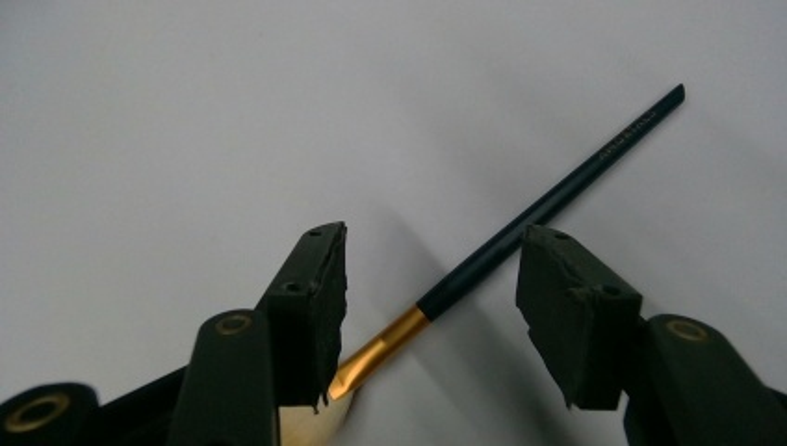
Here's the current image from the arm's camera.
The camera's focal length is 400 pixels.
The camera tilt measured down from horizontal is 69°.
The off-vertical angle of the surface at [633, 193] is 90°.
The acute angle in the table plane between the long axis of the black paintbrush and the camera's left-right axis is 39°.
